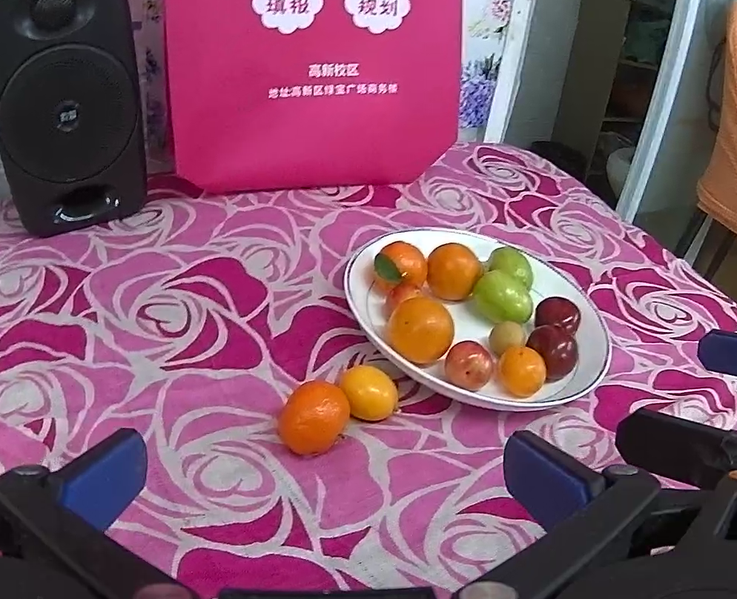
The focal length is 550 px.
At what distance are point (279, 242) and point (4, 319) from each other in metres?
0.226

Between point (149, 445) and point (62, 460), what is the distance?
1.95 inches

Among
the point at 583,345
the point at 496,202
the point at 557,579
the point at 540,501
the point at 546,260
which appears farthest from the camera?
the point at 496,202

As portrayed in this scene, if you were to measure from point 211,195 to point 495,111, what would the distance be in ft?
1.512

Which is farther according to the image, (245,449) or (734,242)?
(734,242)

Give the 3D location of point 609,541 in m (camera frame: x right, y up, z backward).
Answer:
(0.035, -0.034, -0.068)

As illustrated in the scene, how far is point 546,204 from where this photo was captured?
1.936 feet

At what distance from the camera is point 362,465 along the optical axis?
29.3 centimetres

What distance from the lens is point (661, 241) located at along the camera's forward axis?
124.3 centimetres

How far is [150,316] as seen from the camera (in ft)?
1.176

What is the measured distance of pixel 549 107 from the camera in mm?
2177

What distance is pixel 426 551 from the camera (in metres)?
0.251

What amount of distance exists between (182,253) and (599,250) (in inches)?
15.76

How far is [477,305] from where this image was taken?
0.422 meters

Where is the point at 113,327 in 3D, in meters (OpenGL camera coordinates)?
(-0.172, -0.019, -0.345)

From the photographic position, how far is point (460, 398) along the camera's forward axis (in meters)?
0.319

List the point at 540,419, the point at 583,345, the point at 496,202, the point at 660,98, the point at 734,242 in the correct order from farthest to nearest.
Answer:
1. the point at 734,242
2. the point at 660,98
3. the point at 496,202
4. the point at 583,345
5. the point at 540,419

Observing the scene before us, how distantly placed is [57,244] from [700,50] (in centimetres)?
119.9

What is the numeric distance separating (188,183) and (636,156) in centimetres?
93.2

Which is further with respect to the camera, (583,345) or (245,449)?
(583,345)

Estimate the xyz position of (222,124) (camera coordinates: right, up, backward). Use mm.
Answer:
(-123, 150, -444)

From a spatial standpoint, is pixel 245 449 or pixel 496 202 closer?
pixel 245 449

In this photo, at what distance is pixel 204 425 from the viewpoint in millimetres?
295
